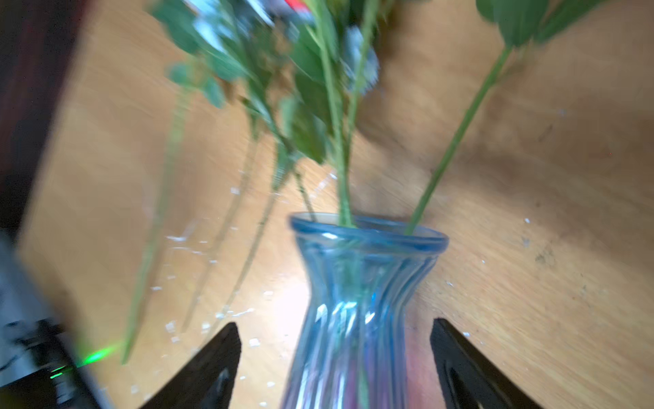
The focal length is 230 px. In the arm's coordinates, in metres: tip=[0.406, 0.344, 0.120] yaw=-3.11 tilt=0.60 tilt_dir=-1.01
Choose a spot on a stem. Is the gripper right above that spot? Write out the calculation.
Stem: pixel (244, 185)
Where the gripper would land: (372, 272)
Gap right in the picture ≈ -0.134 m
Gap up in the picture ≈ 0.073 m
Picture right, in the arm's axes = (cos(yaw), sin(yaw)) = (cos(-3.11), sin(-3.11)) = (-1.000, -0.032)
Picture up, in the arm's axes = (-sin(yaw), cos(yaw)) = (0.032, -1.000)
Move = gap right × picture right + gap up × picture up = -0.134 × (-1.000, -0.032) + 0.073 × (0.032, -1.000) = (0.136, -0.069) m
Target = tip + move = (0.406, 0.344) + (0.136, -0.069) = (0.542, 0.275) m
Length of the move = √(0.136² + (-0.069)²) = 0.153 m
Lined up (within 0.02 m)? 0.153 ≥ 0.02, so no
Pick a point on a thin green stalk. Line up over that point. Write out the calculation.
Thin green stalk: pixel (175, 137)
Where the gripper would land: (372, 272)
Gap right in the picture ≈ -0.233 m
Gap up in the picture ≈ 0.129 m
Picture right, in the arm's axes = (cos(yaw), sin(yaw)) = (cos(-3.11), sin(-3.11)) = (-1.000, -0.032)
Picture up, in the arm's axes = (-sin(yaw), cos(yaw)) = (0.032, -1.000)
Move = gap right × picture right + gap up × picture up = -0.233 × (-1.000, -0.032) + 0.129 × (0.032, -1.000) = (0.237, -0.122) m
Target = tip + move = (0.406, 0.344) + (0.237, -0.122) = (0.643, 0.222) m
Length of the move = √(0.237² + (-0.122)²) = 0.267 m
Lined up before the move (within 0.02 m)? 0.267 ≥ 0.02, so no
